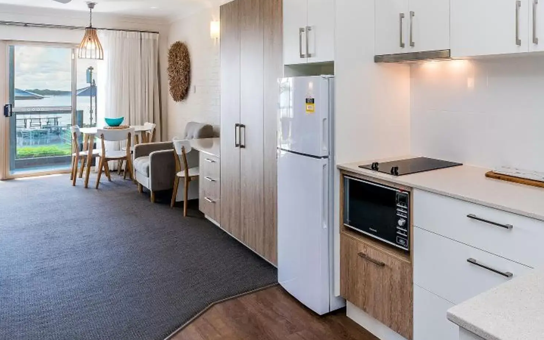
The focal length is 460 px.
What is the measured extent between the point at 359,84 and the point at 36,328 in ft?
7.74

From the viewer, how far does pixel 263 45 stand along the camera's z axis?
3404 mm

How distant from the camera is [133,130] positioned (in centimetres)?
688

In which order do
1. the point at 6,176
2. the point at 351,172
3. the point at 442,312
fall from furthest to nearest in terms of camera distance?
the point at 6,176, the point at 351,172, the point at 442,312

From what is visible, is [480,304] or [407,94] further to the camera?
[407,94]

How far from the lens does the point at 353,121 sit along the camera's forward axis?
2760 millimetres

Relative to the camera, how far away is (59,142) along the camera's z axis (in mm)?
7871

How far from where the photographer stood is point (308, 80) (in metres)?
2.77

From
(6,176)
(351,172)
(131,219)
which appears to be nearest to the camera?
(351,172)

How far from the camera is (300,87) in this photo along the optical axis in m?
2.87

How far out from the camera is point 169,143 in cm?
623

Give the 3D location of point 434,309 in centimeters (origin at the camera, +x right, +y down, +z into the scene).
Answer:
(77, 64, 215)

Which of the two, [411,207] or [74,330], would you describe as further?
[74,330]

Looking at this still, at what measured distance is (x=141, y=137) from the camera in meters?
7.51

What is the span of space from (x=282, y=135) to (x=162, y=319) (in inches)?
52.1

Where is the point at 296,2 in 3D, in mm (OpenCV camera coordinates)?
(169, -1110, 2956)

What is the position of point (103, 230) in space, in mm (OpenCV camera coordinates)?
(-1540, 534, 4897)

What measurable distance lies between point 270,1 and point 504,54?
72.9 inches

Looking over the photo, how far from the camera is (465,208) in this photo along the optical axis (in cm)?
193

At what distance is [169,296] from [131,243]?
122 centimetres

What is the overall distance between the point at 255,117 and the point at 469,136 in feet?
5.45

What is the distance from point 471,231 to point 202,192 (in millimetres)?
3482
